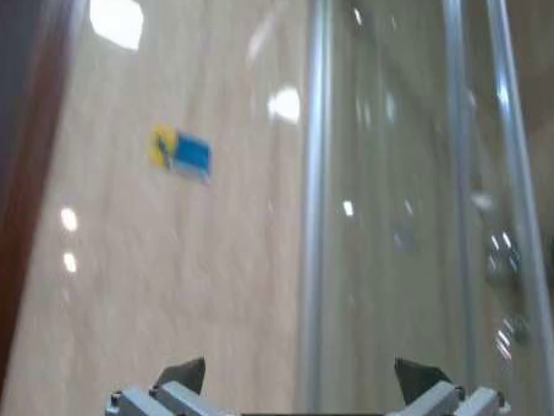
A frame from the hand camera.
pixel (x=151, y=338) depth value: 67.6 cm
pixel (x=177, y=39) camera depth: 84.5 cm
range to pixel (x=214, y=96): 85.3 cm
spatial distance pixel (x=343, y=376) to pixel (x=177, y=39): 61.0 cm
more distant of pixel (x=488, y=27) / pixel (x=343, y=376): pixel (x=343, y=376)
line length pixel (x=151, y=338) to pixel (x=229, y=300): 15.3 cm
